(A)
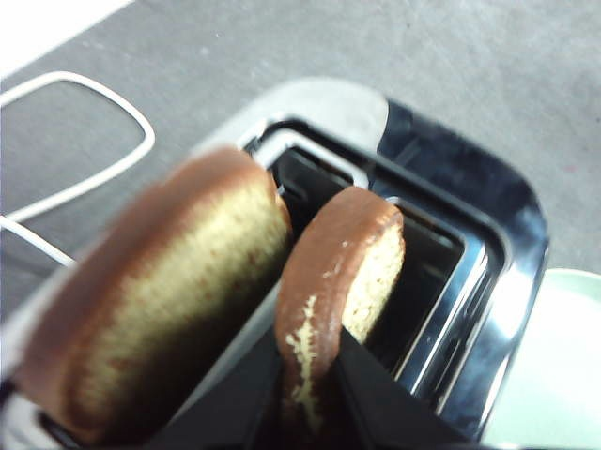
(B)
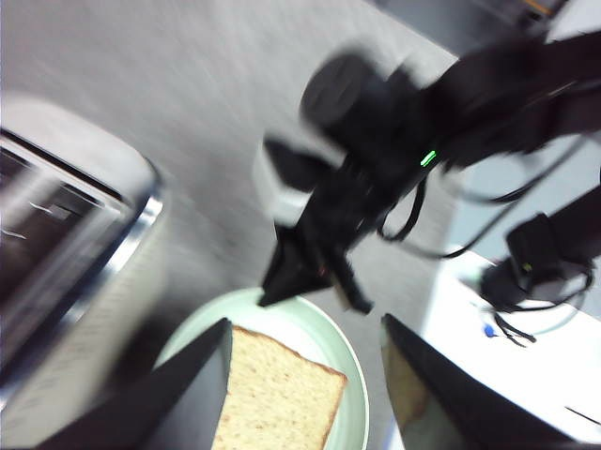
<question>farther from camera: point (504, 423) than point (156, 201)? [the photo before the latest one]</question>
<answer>Yes</answer>
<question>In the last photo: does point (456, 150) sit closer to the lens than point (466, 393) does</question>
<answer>No</answer>
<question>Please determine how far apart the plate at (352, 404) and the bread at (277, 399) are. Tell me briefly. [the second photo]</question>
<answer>2.8 in</answer>
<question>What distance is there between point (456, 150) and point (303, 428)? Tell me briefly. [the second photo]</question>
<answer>It comes to 10.6 in.</answer>
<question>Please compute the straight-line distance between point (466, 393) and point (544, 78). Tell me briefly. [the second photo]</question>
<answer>That's roughly 8.9 in.</answer>
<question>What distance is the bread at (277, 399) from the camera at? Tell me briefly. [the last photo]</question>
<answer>15.1 in.</answer>
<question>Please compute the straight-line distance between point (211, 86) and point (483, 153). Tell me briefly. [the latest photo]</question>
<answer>Approximately 18.8 in.</answer>
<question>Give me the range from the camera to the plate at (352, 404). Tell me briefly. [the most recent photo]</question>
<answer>It's 15.7 in away.</answer>
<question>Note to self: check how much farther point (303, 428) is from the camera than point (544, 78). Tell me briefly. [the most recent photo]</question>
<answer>It's 5.3 in deeper.</answer>
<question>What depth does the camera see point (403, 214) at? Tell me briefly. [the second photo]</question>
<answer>Somewhere near 24.6 in.</answer>
